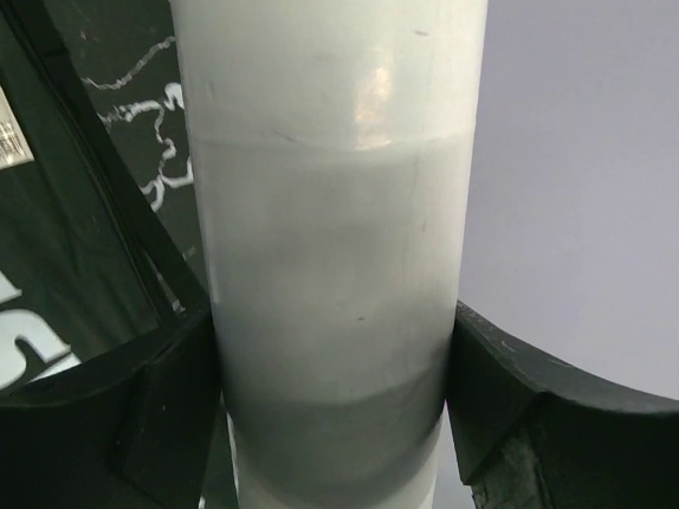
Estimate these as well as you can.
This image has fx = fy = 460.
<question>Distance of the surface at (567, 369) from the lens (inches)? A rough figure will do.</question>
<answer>About 4 in.</answer>
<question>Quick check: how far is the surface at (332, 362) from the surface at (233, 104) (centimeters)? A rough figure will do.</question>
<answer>About 5 cm.</answer>
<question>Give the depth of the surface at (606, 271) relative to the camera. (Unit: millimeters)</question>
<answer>About 291 mm.</answer>
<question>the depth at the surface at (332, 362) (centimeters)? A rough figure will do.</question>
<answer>About 10 cm.</answer>
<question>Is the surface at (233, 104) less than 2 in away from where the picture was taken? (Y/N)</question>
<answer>N.</answer>
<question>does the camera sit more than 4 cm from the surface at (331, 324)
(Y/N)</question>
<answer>Y.</answer>
